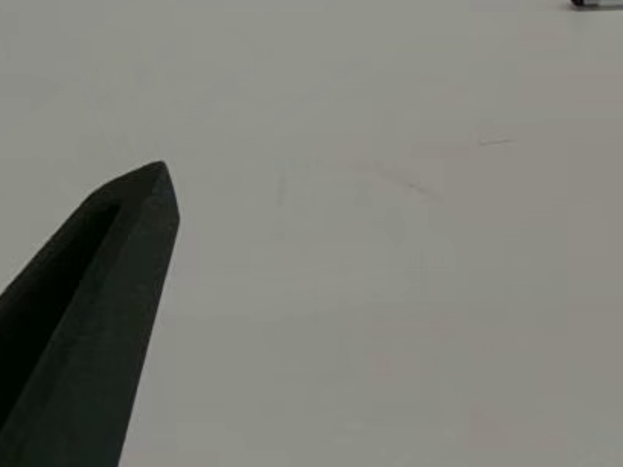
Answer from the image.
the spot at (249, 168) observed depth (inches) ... 13
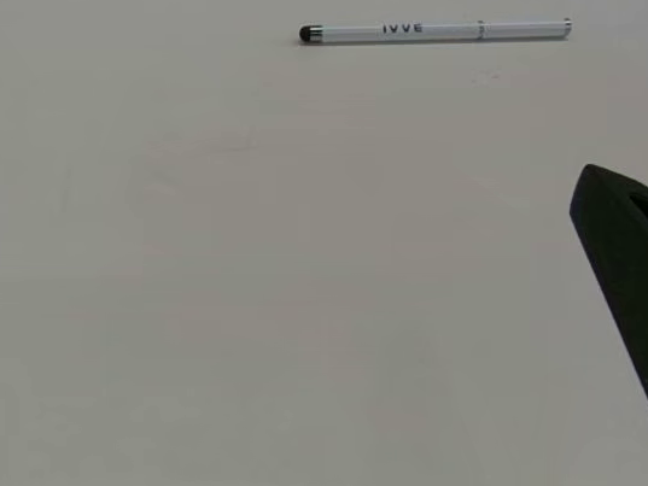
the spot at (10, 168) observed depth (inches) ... 12
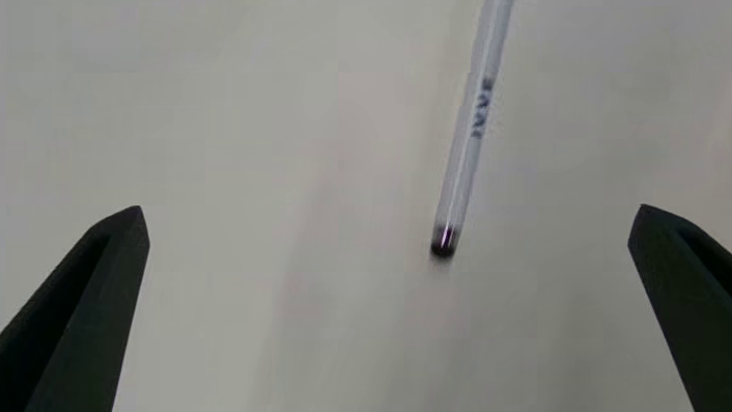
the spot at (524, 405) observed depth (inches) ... 9
